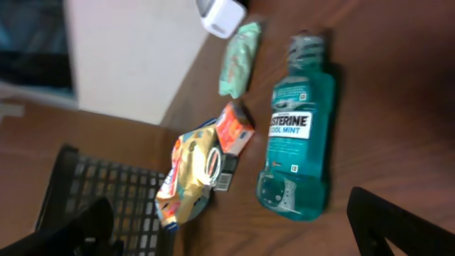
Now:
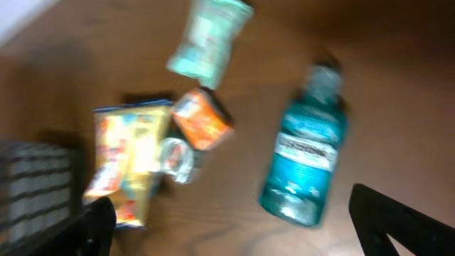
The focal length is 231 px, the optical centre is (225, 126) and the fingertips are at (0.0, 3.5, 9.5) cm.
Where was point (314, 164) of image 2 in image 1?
[294, 136]
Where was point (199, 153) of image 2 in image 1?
[225, 156]
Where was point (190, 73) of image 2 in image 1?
[225, 91]
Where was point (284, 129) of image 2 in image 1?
[273, 110]
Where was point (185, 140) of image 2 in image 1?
[219, 147]
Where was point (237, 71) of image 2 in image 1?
[258, 79]
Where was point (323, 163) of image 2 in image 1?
[303, 134]
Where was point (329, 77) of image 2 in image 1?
[306, 41]
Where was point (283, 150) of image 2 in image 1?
[271, 131]
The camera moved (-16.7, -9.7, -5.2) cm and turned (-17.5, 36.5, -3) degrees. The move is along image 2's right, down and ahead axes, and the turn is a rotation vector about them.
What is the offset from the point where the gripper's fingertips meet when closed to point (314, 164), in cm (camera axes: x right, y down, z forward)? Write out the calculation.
Match in image 1: (294, 136)
Lens distortion: small
Corrected for the turn = (294, 136) rotated by (17.5, -36.5, 3) degrees = (141, 61)
Parallax in x = 141 - 314 = -173 px
Pixels from centre = 141 - 225 = -84 px
Depth = (focal length · move right - pixels from centre · move ahead) / parallax = (231 · (-16.7) - (-84) · (-5.2)) / (-173) = (-3857.7 - 436.8) / (-173) = -4294.5 / (-173) = 24.8 cm
Right of the camera = (x - centre x) · depth / focal length = (314 - 225) · 24.8 / 231 = 9.6 cm
Down from the camera = (y - centre y) · depth / focal length = (164 - 126) · 24.8 / 231 = 4.1 cm
Offset = (right, down, depth) - fingertips = (9.6, 4.1, 24.8) - (0.0, 3.5, 9.5) = (9.6, 0.6, 15.3) cm
Is that point where the fingertips would close? no
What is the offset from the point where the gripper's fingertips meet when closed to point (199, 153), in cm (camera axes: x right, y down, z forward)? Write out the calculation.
Match in image 1: (225, 156)
Lens distortion: small
Corrected for the turn = (225, 156) rotated by (17.5, -36.5, 3) degrees = (52, 76)
Parallax in x = 52 - 199 = -147 px
Pixels from centre = 52 - 225 = -173 px
Depth = (focal length · move right - pixels from centre · move ahead) / parallax = (231 · (-16.7) - (-173) · (-5.2)) / (-147) = (-3857.7 - 899.6) / (-147) = -4757.3 / (-147) = 32.4 cm
Right of the camera = (x - centre x) · depth / focal length = (199 - 225) · 32.4 / 231 = -3.6 cm
Down from the camera = (y - centre y) · depth / focal length = (153 - 126) · 32.4 / 231 = 3.8 cm
Offset = (right, down, depth) - fingertips = (-3.6, 3.8, 32.4) - (0.0, 3.5, 9.5) = (-3.6, 0.3, 22.9) cm
Is that point where the fingertips would close? no
